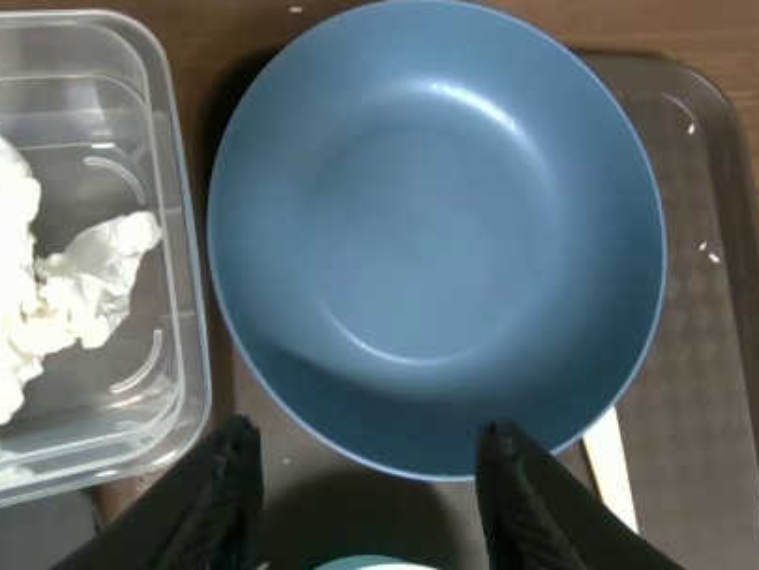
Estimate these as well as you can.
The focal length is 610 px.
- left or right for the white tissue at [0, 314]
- Left.
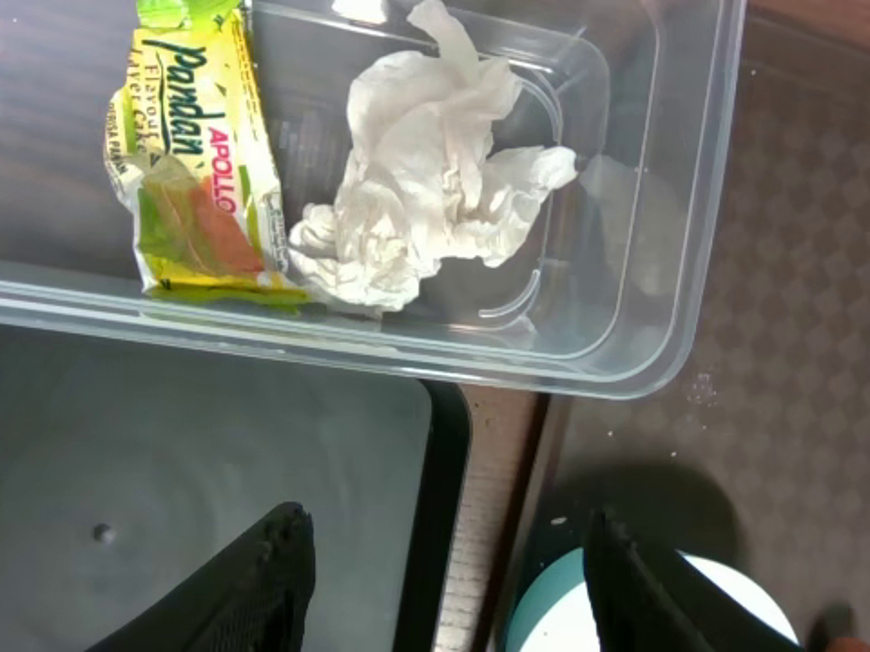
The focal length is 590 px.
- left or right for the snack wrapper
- Left.
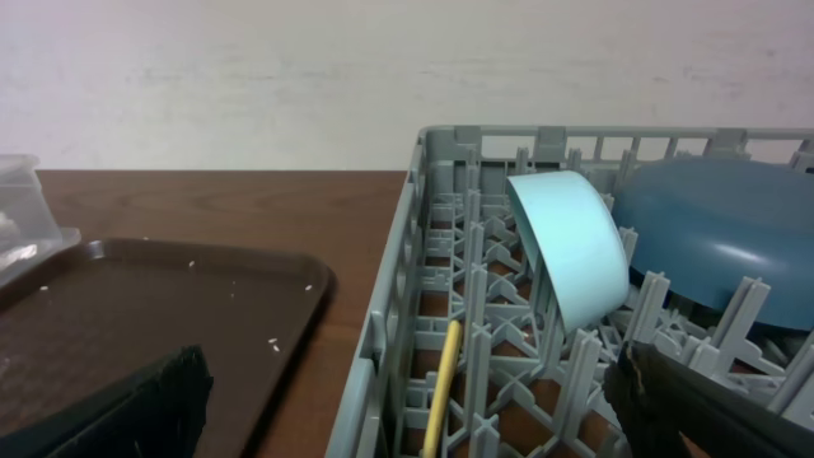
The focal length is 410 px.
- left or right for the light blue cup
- Right.
